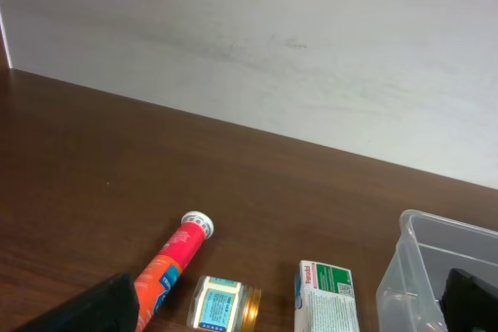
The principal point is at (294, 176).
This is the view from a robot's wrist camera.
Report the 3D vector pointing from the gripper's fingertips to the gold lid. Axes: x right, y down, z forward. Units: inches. (-1.2, 2.4, 6.2)
